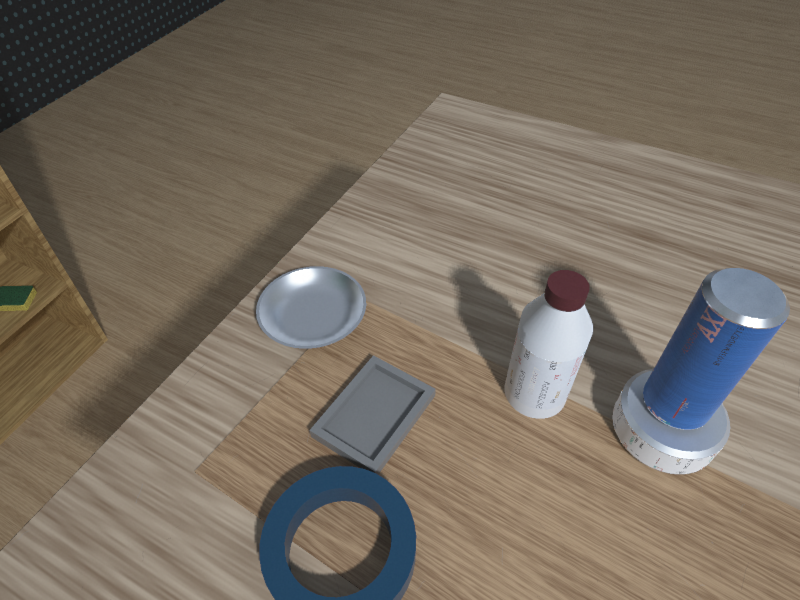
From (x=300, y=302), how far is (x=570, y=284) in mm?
284

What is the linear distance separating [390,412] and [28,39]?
2.733 metres

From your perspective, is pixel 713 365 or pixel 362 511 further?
pixel 362 511

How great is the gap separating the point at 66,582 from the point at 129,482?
0.079 m

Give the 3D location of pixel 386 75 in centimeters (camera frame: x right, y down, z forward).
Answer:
(-6.5, -107.7, 274.9)

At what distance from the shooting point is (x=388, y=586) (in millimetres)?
388

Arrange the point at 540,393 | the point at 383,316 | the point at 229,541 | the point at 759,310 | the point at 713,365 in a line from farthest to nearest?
the point at 383,316
the point at 540,393
the point at 229,541
the point at 713,365
the point at 759,310

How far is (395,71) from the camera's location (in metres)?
2.775

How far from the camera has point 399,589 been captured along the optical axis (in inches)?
15.21

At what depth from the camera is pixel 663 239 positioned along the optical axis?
0.659 metres

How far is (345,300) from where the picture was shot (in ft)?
1.925

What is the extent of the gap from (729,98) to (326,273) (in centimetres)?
268.3

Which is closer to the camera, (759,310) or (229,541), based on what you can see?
(759,310)

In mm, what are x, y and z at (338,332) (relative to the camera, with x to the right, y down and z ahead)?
(-60, 32, 558)

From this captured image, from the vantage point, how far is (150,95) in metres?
2.630

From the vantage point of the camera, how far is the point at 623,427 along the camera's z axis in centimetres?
47.1

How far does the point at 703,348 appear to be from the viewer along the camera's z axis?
38.6cm

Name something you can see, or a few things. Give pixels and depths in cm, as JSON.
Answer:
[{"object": "bottle", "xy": [549, 346], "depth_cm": 42.9}, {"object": "can", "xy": [714, 346], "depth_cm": 37.9}]
